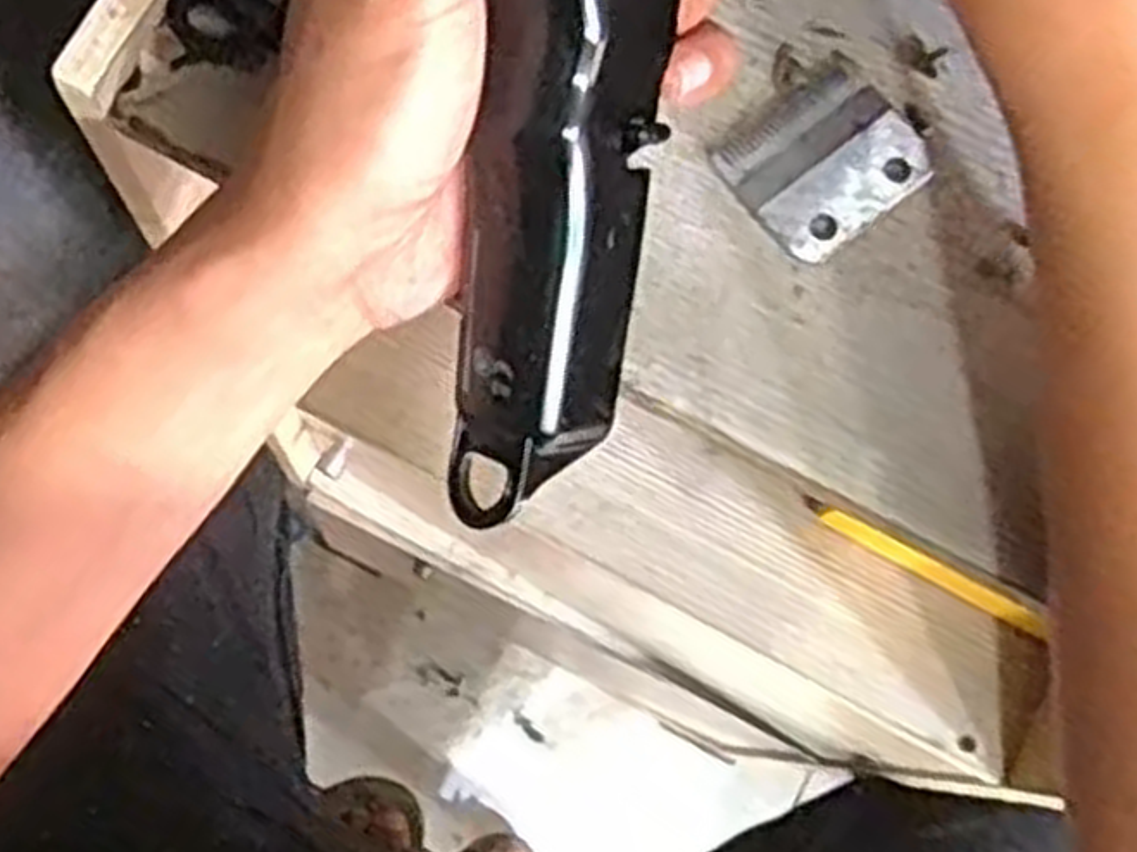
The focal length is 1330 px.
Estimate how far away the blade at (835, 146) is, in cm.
33.8
